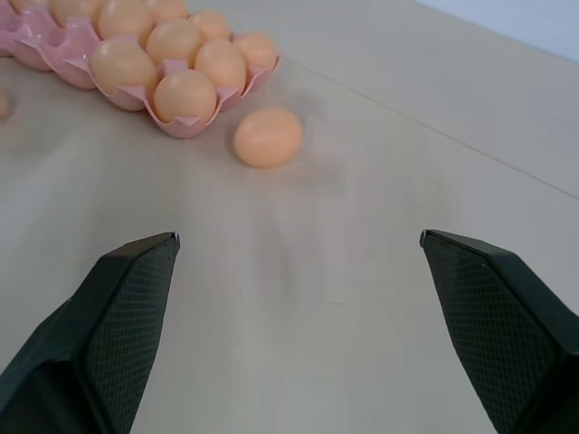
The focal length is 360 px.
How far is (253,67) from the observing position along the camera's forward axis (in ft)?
0.93

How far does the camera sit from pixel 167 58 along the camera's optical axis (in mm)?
258

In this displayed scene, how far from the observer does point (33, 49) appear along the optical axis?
0.853ft

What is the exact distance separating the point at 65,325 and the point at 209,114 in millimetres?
211

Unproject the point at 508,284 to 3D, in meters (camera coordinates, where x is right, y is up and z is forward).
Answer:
(0.042, -0.013, 0.066)

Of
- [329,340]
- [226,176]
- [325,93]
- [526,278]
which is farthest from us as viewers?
[325,93]

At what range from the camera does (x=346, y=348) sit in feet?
0.58

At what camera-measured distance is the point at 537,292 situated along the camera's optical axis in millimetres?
65

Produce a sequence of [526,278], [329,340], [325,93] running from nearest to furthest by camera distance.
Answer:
1. [526,278]
2. [329,340]
3. [325,93]

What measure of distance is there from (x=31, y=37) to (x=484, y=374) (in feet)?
1.11

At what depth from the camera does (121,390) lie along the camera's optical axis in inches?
2.61

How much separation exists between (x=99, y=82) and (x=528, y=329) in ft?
0.90

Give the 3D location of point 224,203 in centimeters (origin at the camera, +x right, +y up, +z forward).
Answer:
(-3.9, 0.8, 23.5)

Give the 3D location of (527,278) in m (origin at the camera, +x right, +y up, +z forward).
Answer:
(0.047, -0.012, 0.068)

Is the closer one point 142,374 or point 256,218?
point 142,374

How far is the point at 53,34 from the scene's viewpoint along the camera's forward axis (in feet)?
0.87

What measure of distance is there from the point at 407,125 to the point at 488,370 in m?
0.29

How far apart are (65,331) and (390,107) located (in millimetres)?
342

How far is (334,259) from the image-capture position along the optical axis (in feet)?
0.70

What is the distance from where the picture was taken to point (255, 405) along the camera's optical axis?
0.16 metres

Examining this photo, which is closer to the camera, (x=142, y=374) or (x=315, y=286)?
(x=142, y=374)

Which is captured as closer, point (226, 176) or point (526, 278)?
point (526, 278)
